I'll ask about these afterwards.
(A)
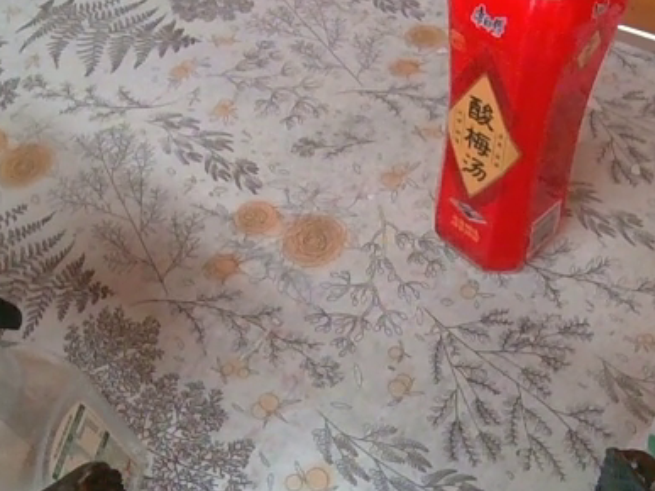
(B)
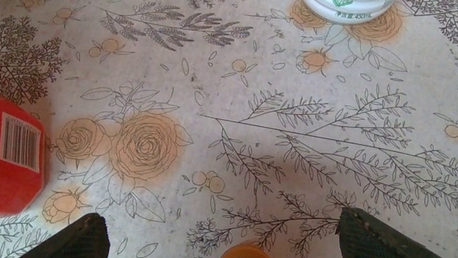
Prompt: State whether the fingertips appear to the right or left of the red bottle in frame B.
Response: Right.

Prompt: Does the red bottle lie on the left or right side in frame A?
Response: Right.

